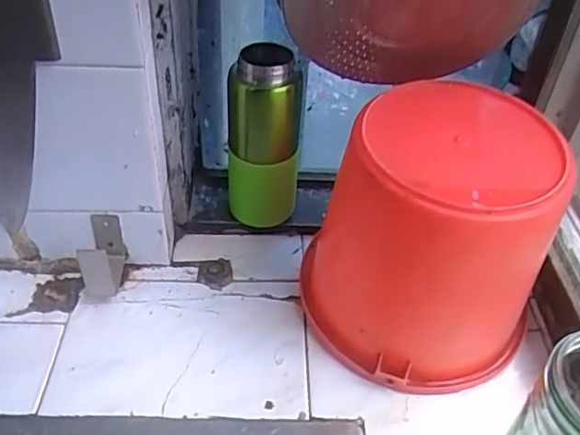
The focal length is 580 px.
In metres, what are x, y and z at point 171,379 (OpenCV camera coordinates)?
(-0.102, 0.139, 0.498)

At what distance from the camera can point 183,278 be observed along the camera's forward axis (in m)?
0.586

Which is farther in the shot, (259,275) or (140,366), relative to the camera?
(259,275)

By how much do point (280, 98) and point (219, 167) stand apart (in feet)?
0.555

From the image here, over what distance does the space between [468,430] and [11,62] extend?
461 millimetres

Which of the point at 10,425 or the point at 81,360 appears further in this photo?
the point at 81,360

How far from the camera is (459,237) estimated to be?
15.71 inches

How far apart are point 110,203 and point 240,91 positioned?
16.1 centimetres

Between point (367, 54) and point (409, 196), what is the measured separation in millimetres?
158

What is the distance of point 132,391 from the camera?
0.487m

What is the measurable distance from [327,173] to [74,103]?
30.2 centimetres

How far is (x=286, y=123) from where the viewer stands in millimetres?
557

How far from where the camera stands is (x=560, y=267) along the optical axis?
0.535 meters

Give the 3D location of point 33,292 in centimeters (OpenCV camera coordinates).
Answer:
(-25.1, 7.4, 56.2)

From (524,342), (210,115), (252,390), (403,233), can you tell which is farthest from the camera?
(210,115)

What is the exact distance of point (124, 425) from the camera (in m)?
0.468

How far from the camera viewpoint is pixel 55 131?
1.652 ft

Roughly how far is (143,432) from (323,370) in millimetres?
161

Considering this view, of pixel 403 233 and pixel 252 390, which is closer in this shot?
pixel 403 233

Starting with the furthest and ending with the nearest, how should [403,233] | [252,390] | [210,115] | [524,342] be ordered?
[210,115] → [524,342] → [252,390] → [403,233]

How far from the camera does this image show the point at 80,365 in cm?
50.2

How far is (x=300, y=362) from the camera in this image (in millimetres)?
521

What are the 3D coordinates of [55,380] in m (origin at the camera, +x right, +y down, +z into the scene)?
(-0.201, 0.140, 0.491)
